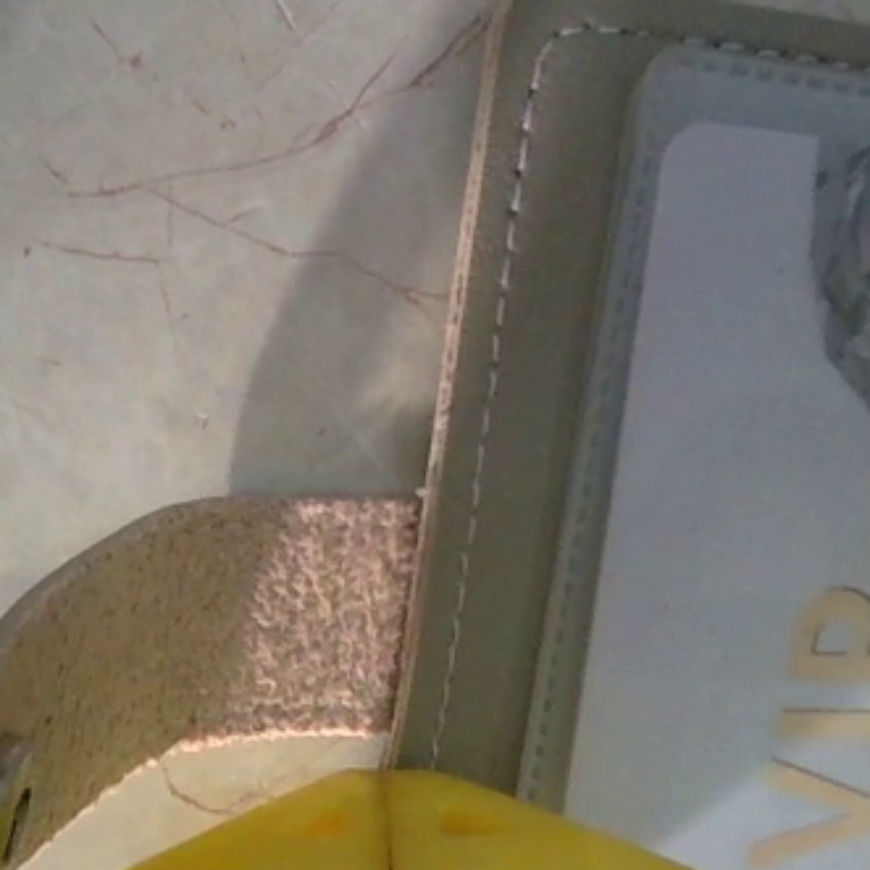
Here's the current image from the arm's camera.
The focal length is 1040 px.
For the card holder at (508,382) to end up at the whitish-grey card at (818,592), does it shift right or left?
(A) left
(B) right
B
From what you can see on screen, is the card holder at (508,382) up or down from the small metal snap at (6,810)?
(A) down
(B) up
B
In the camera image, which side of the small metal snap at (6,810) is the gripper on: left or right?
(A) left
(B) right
B
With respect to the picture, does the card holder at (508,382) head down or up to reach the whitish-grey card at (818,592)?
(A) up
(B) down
B
